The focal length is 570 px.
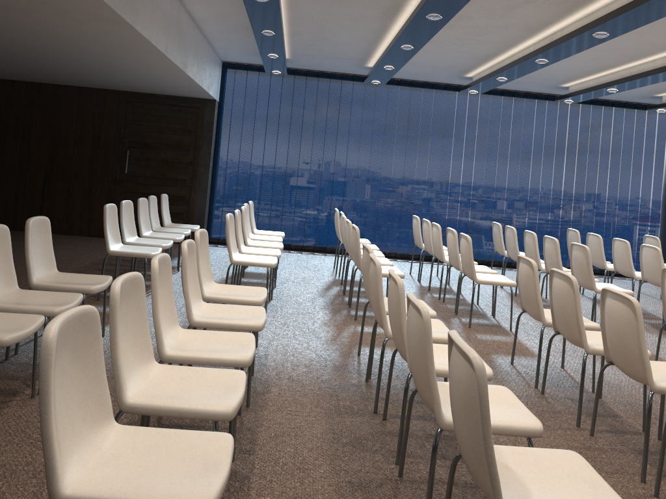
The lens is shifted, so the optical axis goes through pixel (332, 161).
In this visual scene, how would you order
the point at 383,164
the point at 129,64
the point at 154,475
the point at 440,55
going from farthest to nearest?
1. the point at 383,164
2. the point at 440,55
3. the point at 129,64
4. the point at 154,475

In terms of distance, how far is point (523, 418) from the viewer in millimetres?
2304

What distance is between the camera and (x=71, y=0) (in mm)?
4069

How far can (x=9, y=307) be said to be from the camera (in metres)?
3.26

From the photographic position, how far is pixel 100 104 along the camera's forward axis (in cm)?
943

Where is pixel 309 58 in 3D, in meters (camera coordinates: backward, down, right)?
(-8.92, -1.61, -0.37)

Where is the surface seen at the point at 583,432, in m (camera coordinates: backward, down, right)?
(-3.37, 1.60, 1.48)

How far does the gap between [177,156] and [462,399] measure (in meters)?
8.37

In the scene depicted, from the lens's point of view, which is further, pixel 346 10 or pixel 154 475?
pixel 346 10

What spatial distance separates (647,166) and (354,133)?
533 cm

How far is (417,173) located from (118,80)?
5097mm

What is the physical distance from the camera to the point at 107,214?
5628 mm

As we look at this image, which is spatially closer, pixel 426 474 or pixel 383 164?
pixel 426 474

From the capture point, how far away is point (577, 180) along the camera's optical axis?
1015 cm

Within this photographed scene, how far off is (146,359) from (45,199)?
789 cm

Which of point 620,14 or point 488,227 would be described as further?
point 488,227

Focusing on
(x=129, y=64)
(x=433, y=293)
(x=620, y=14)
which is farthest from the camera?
(x=433, y=293)

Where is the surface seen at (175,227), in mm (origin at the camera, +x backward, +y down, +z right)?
(-7846, 903, -2162)

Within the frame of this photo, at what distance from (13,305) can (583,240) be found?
9332 mm

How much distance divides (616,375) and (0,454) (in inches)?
166

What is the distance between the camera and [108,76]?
7944mm

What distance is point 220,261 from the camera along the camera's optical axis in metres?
8.15

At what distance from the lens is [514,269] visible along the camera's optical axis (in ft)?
33.0
